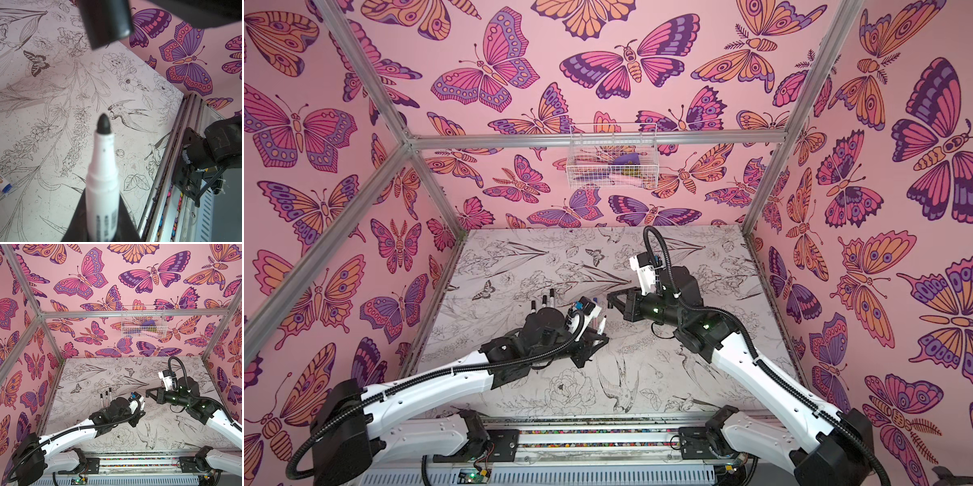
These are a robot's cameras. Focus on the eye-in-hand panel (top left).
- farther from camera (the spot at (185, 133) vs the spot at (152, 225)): the spot at (185, 133)
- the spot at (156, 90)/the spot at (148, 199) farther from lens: the spot at (156, 90)
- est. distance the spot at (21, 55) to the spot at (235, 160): 0.535 meters
